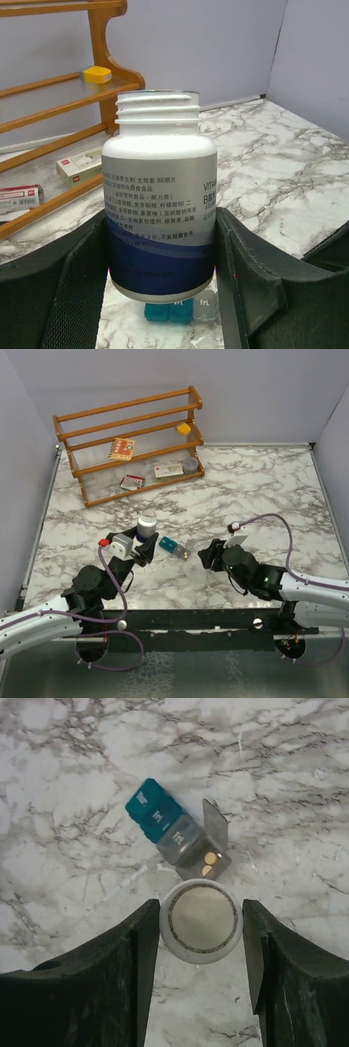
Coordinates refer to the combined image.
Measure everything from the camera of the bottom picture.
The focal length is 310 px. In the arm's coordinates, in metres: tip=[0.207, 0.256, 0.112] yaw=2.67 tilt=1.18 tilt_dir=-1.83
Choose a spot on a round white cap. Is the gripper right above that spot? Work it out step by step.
Round white cap: at (200, 922)
Spot straight below the gripper: (201, 905)
Error right in the picture ≈ 0.003 m
Error up in the picture ≈ -0.008 m
Picture right, in the arm's axes = (cos(yaw), sin(yaw)) = (cos(2.67), sin(2.67)) = (-0.891, 0.454)
Picture up, in the arm's axes = (-sin(yaw), cos(yaw)) = (-0.454, -0.891)
Move = error right * picture right + error up * picture up = 0.003 * (-0.891, 0.454) + (-0.008) * (-0.454, -0.891) = (0.001, 0.008) m
Target = tip + move = (0.207, 0.256) + (0.001, 0.008) = (0.208, 0.264) m
Length of the move = sqrt(0.001^2 + 0.008^2) = 0.008 m
Lined up (within 0.02 m)? 0.008 < 0.02, so yes
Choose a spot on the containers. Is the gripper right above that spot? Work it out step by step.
Containers: at (169, 825)
Spot straight below the gripper: (201, 905)
Error right in the picture ≈ -0.073 m
Error up in the picture ≈ 0.081 m
Picture right, in the arm's axes = (cos(yaw), sin(yaw)) = (cos(2.67), sin(2.67)) = (-0.891, 0.454)
Picture up, in the arm's axes = (-sin(yaw), cos(yaw)) = (-0.454, -0.891)
Move = error right * picture right + error up * picture up = -0.073 * (-0.891, 0.454) + 0.081 * (-0.454, -0.891) = (0.028, -0.105) m
Target = tip + move = (0.207, 0.256) + (0.028, -0.105) = (0.235, 0.151) m
Length of the move = sqrt(0.028^2 + (-0.105)^2) = 0.109 m
Lined up (within 0.02 m)? 0.109 >= 0.02, so no
